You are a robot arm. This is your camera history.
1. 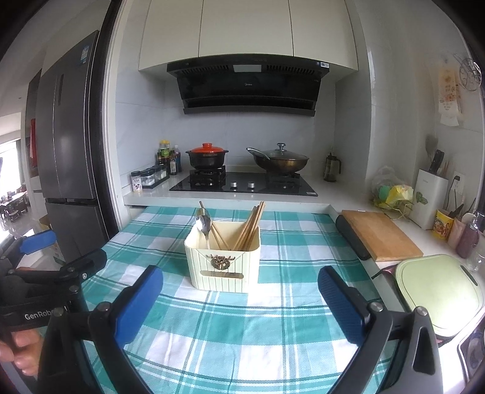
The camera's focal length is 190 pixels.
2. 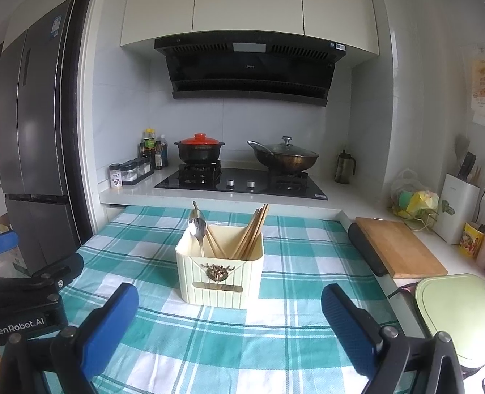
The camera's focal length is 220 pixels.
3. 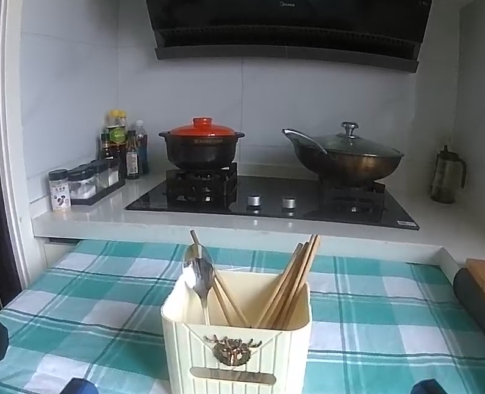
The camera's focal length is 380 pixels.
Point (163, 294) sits six hundred fifty-four millimetres from the camera.
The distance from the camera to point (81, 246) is eight hundred fifty-three millimetres.
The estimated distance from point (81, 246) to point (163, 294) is three hundred twenty-seven millimetres.
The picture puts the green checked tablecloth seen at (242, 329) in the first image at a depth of three hundred five millimetres.
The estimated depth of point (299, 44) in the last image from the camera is one thousand one hundred seventy-seven millimetres.
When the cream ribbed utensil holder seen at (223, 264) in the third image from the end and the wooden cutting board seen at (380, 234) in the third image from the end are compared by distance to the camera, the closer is the cream ribbed utensil holder.
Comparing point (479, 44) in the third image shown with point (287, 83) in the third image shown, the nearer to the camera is point (479, 44) in the third image shown.
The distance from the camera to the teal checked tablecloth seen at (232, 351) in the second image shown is three hundred ten millimetres.
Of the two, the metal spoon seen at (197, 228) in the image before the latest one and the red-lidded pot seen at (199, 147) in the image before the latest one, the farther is the red-lidded pot.
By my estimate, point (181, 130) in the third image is one thousand seventy-eight millimetres from the camera.
